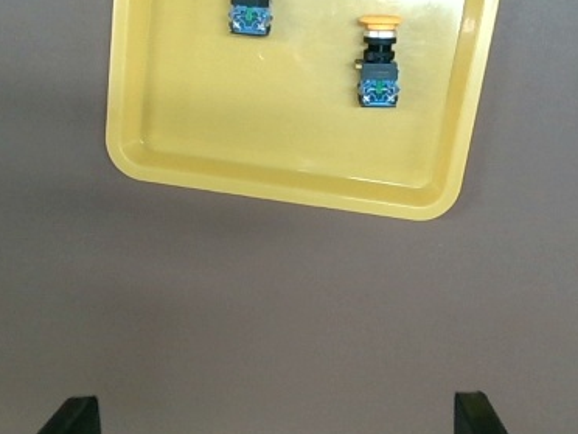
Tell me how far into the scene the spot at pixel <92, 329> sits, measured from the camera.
65.2 centimeters
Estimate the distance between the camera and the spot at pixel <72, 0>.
55.3 centimeters
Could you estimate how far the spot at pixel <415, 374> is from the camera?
63.7 centimeters
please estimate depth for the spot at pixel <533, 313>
60.6 centimeters
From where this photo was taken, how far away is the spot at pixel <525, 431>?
64.6 centimeters
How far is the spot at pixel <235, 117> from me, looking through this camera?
57.3 centimeters
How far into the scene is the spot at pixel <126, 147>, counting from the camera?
56.8 centimeters
